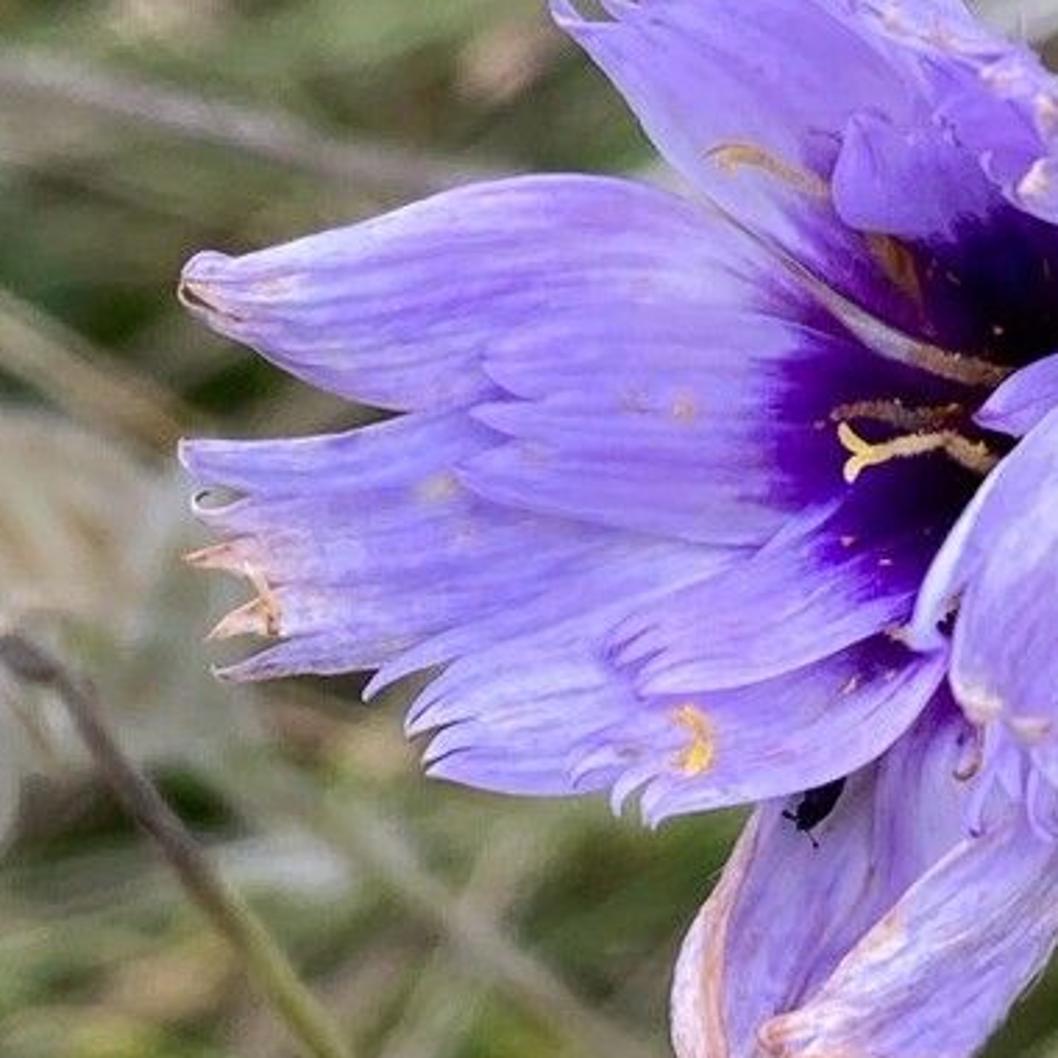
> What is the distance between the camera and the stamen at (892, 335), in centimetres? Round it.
Approximately 11 centimetres.
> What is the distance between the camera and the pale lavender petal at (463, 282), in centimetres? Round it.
Approximately 11 centimetres.
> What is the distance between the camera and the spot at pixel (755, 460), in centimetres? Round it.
Approximately 11 centimetres.
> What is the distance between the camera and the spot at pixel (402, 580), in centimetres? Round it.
Approximately 11 centimetres.
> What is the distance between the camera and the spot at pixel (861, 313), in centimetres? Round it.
Approximately 11 centimetres.
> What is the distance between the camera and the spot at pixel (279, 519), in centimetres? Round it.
Approximately 11 centimetres.
